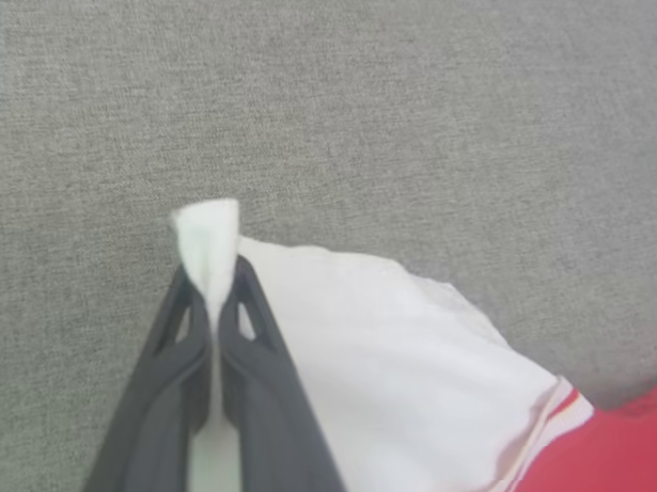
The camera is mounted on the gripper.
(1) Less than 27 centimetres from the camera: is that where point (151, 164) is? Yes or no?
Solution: Yes.
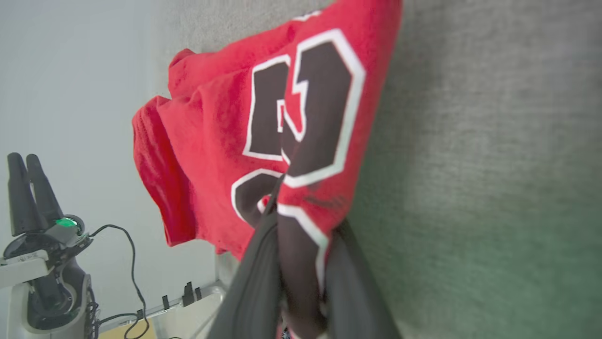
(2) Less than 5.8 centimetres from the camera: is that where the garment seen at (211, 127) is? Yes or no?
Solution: No.
